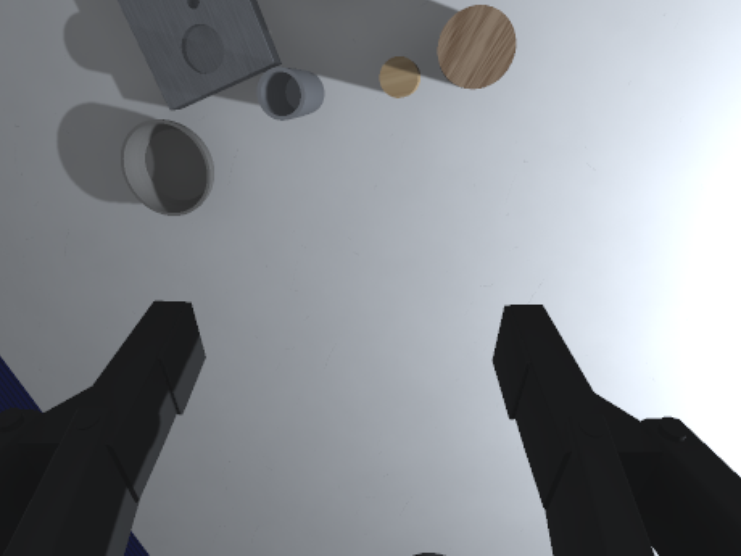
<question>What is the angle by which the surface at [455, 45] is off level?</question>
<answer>around 0°</answer>
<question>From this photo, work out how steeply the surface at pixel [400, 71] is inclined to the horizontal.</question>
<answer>around 0°</answer>
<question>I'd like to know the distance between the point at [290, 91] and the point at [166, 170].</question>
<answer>around 0.143 m</answer>
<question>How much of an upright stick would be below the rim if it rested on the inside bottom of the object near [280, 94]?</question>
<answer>around 0.055 m</answer>
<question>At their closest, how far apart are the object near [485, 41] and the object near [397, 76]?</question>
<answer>around 0.016 m</answer>
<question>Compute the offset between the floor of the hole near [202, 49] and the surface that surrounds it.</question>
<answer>around 0.007 m</answer>
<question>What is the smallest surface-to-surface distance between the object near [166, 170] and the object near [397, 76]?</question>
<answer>around 0.162 m</answer>
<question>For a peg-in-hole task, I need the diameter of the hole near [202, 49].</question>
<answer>around 0.037 m</answer>
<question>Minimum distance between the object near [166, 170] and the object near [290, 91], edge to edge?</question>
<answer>around 0.078 m</answer>
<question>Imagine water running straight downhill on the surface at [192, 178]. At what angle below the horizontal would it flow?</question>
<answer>around 0°</answer>
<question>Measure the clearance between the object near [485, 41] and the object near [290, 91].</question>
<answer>around 0.095 m</answer>
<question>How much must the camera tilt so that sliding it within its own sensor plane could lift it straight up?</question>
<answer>around 66°</answer>
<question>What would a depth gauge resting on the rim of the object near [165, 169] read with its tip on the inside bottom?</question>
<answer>around 0.021 m</answer>
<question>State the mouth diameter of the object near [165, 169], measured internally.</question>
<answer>around 0.079 m</answer>
